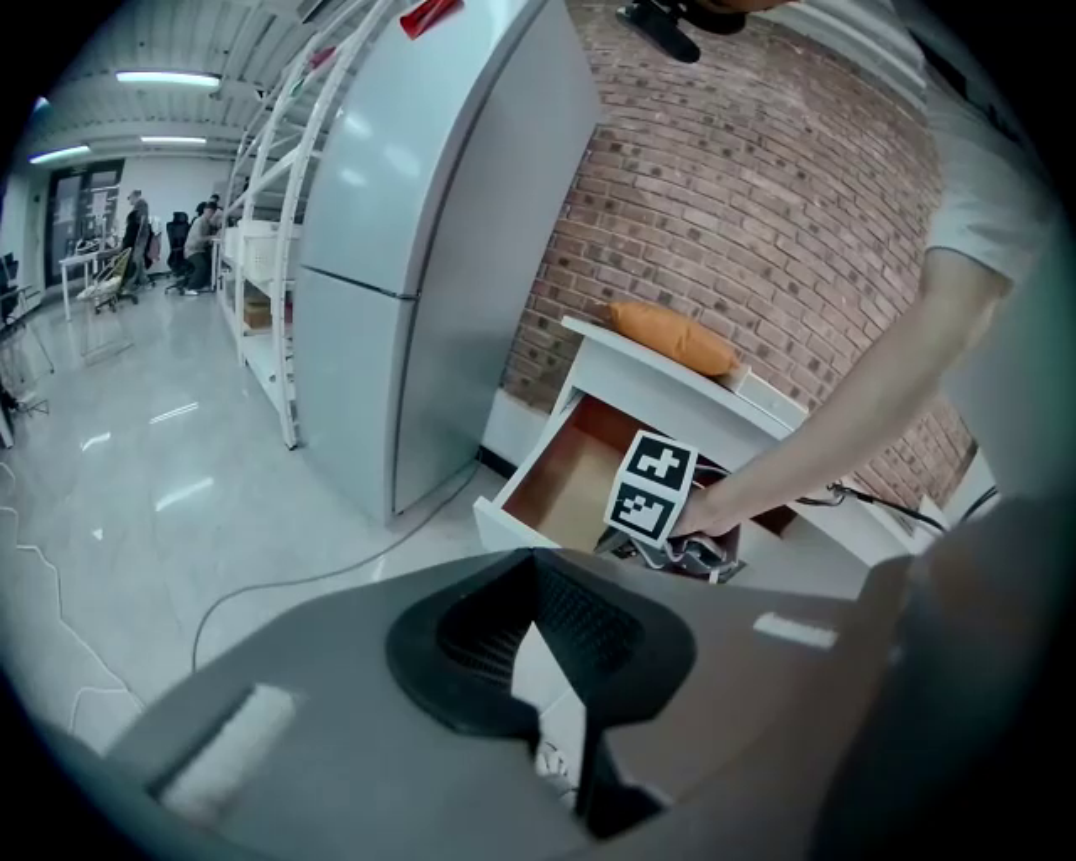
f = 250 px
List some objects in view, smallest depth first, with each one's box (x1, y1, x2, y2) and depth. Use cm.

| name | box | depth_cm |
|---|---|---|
| white drawer cabinet | [474, 318, 921, 580] | 34.8 |
| orange cushion | [609, 303, 738, 377] | 61.3 |

